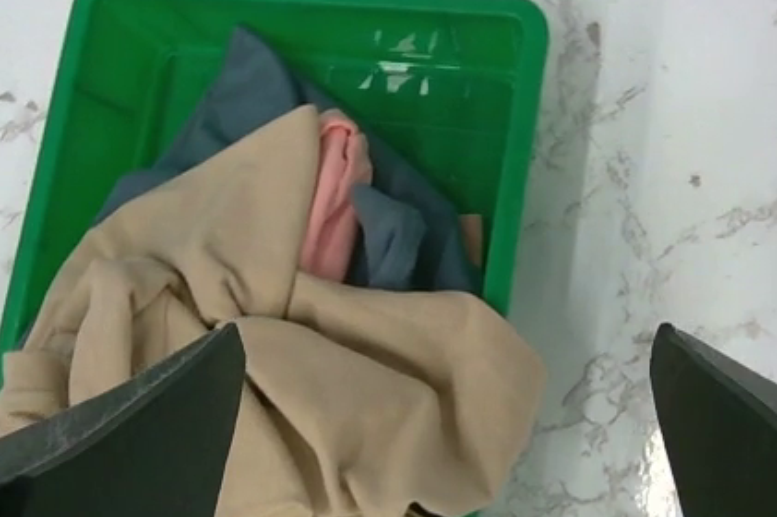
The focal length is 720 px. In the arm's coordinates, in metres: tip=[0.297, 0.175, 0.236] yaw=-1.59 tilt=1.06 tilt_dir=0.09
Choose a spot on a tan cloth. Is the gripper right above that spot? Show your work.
Tan cloth: at (386, 401)
Going straight down, the gripper lands at: (519, 364)
Offset right in the image ~ -0.051 m
Offset up in the image ~ -0.014 m
Image right, in the arm's axes = (cos(yaw), sin(yaw)) = (cos(-1.59), sin(-1.59)) = (-0.019, -1.000)
Image up, in the arm's axes = (-sin(yaw), cos(yaw)) = (1.000, -0.019)
Move = offset right * image right + offset up * image up = -0.051 * (-0.019, -1.000) + (-0.014) * (1.000, -0.019) = (-0.013, 0.051) m
New position = tip + move = (0.297, 0.175) + (-0.013, 0.051) = (0.284, 0.226) m
Length of the move = sqrt((-0.013)**2 + 0.051**2) = 0.053 m
Lined up (within 0.02 m)? 0.053 >= 0.02, so no
